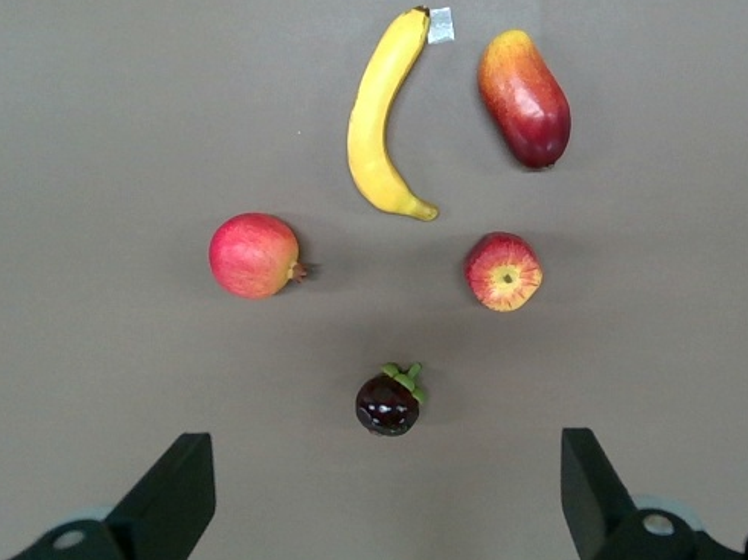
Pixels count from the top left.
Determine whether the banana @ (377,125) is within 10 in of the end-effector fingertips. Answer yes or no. no
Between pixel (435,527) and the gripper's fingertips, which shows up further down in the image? pixel (435,527)
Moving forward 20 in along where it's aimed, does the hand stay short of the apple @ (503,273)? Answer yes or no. no
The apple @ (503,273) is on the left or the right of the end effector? right
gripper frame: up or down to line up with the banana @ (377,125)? up
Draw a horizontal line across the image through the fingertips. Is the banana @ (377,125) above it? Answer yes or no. yes
